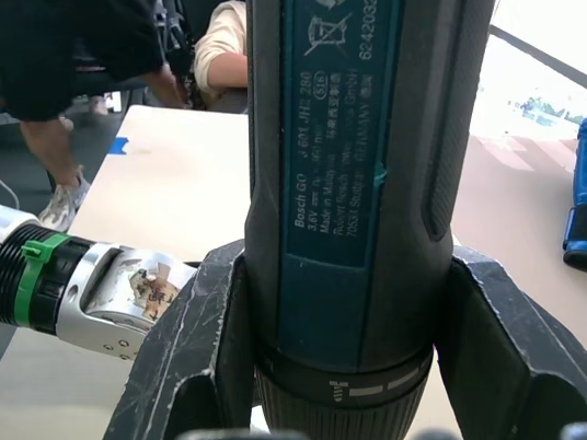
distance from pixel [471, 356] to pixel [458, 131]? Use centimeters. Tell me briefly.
Approximately 3.7 cm.
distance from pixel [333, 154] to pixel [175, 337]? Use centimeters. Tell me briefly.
Approximately 3.5 cm.
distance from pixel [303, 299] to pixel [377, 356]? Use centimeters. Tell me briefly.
Approximately 1.7 cm.
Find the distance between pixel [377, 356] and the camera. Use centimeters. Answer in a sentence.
I'd say 7.4 cm.
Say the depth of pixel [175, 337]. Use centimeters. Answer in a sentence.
It's about 6.4 cm away.
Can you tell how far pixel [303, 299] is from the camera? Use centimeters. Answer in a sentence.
It's roughly 7.1 cm from the lens.
